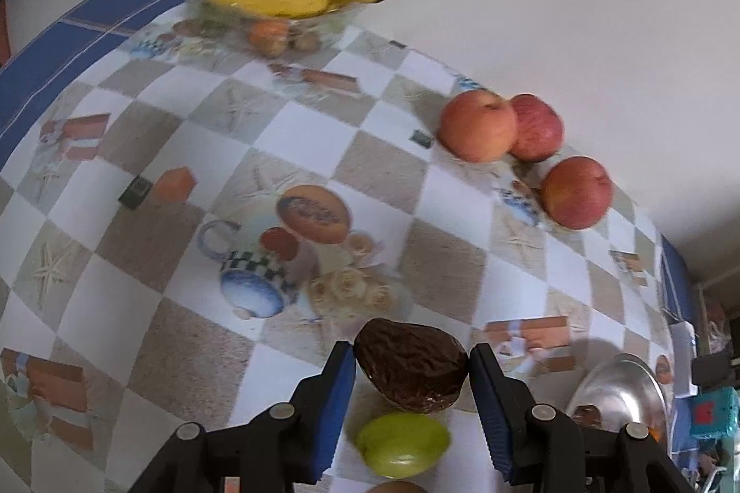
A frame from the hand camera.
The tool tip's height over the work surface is 70 mm.
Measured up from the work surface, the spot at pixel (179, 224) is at 0 mm.
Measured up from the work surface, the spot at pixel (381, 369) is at 83 mm.
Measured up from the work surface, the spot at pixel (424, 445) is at 35 mm.
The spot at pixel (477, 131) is 35 mm above the work surface.
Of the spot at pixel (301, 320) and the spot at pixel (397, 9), the spot at pixel (397, 9) is higher.
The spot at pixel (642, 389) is 16 mm above the work surface.
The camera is 193 mm above the work surface.
